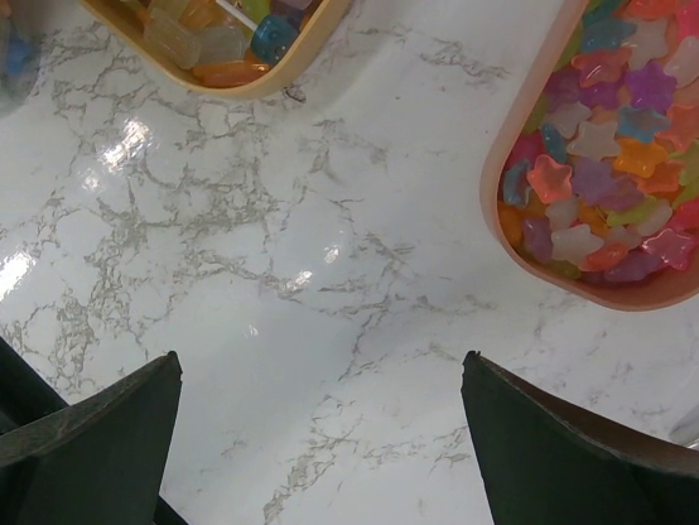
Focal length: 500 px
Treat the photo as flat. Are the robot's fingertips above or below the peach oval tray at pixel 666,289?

Below.

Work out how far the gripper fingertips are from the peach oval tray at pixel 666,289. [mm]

159 millimetres.

